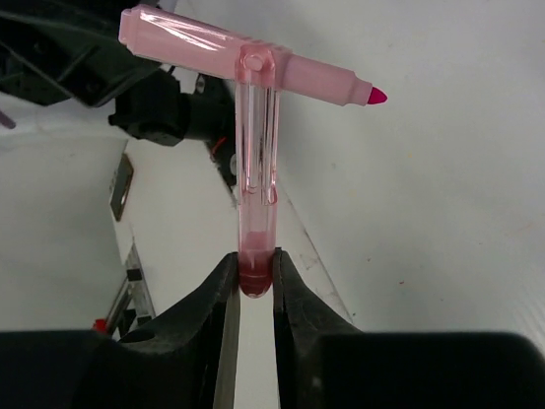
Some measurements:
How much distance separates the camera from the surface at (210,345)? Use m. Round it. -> Around 0.07 m.
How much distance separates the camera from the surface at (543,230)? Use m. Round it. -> Around 0.24 m.
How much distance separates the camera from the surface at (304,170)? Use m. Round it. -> Around 0.43 m.
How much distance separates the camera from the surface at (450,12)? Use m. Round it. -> Around 0.29 m.
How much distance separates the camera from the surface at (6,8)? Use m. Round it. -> Around 0.18 m.
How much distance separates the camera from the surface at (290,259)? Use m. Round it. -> Around 0.13 m.
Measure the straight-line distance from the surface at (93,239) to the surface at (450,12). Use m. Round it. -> Around 1.13 m.
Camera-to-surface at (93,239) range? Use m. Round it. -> Around 1.16 m.
